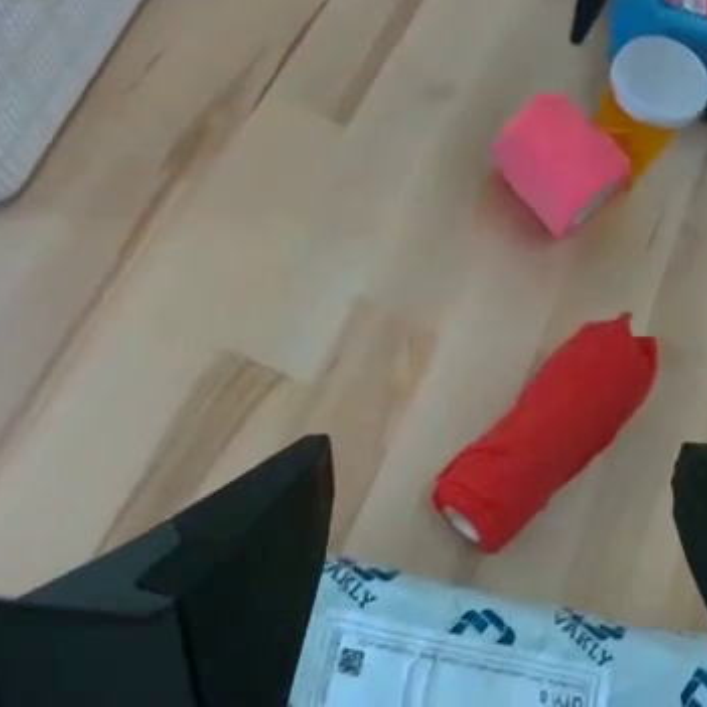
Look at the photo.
If this shot were displayed unmirrored, unlike a selfie preview, is the white cap at (661, 79) on the left or right of the red roll?
Answer:
right
Suppose someone rolled the red roll directly at the white cap at (661, 79). Would it head toward the right or left of the photo?
Answer:
right
